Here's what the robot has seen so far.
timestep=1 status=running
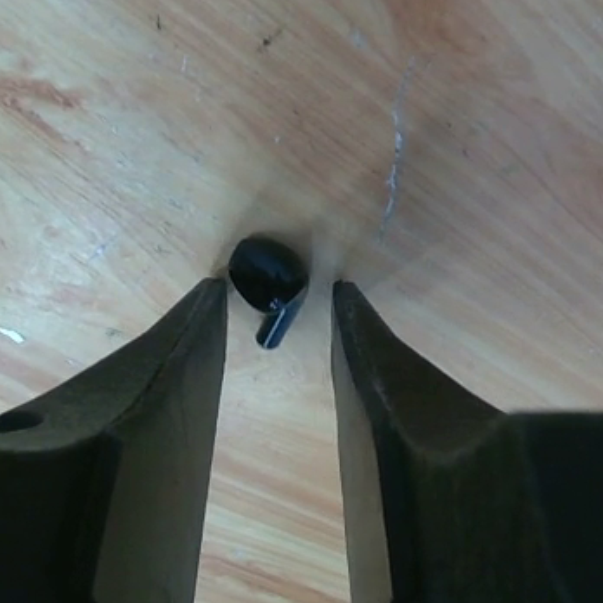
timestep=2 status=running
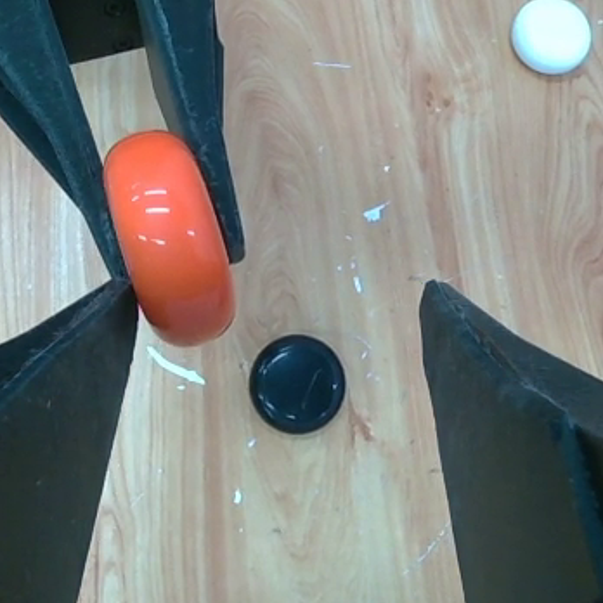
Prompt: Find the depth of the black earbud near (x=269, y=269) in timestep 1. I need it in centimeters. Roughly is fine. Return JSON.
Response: {"estimate_cm": 14}

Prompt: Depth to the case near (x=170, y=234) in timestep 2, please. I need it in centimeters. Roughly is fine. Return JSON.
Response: {"estimate_cm": 13}

